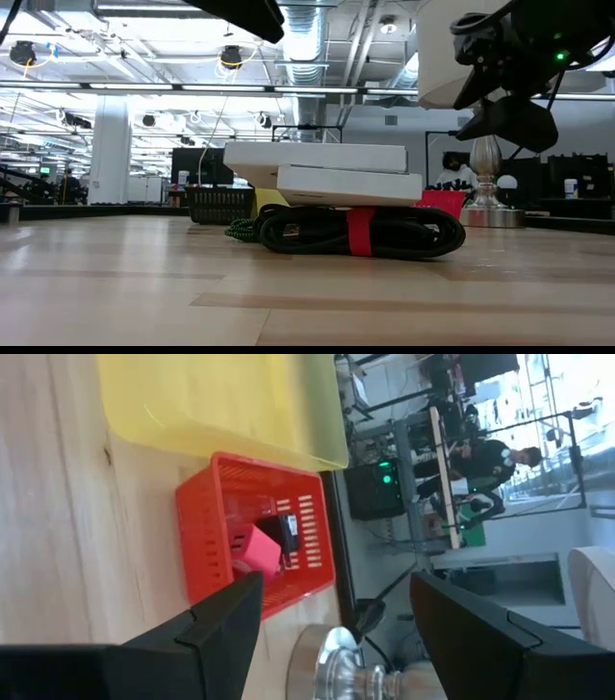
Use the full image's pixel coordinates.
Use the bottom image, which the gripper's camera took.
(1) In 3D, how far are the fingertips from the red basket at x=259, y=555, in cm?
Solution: Distance from the claw tips to the red basket at x=259, y=555 is estimated at 15.3 cm.
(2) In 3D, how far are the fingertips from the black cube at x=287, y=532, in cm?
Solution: Distance from the claw tips to the black cube at x=287, y=532 is estimated at 19.3 cm.
